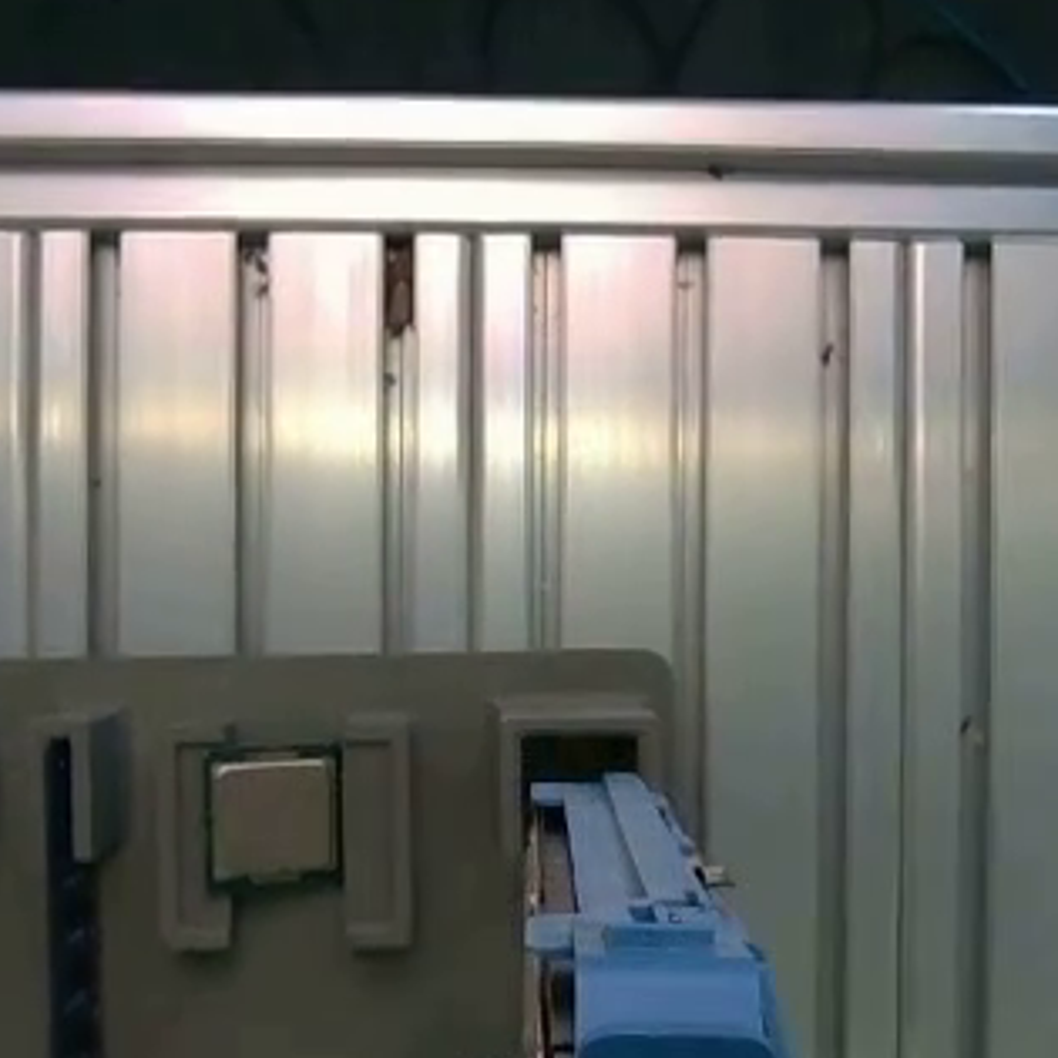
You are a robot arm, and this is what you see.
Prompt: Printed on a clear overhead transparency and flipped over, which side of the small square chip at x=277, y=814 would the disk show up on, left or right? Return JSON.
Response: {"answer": "left"}

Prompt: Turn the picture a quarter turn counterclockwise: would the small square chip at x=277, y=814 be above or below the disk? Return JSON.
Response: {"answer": "below"}

